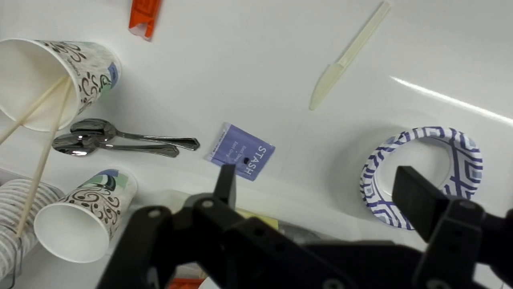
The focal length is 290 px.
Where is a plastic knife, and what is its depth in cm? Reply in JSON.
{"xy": [349, 56], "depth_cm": 36.2}
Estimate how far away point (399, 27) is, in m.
0.34
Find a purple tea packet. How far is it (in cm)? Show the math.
Location: (244, 155)
Opposite edges: (215, 140), (264, 165)
Size in the image = √((264 - 215)² + (165 - 140)²) = 55 px
Actual size ≈ 8.0 cm
Distance = focal length × actual size / size in the image = 290 × 8.0 / 55 = 42.2 cm
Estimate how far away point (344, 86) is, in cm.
37.8
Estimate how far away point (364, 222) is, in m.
0.46
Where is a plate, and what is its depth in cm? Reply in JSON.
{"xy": [432, 158], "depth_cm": 40.8}
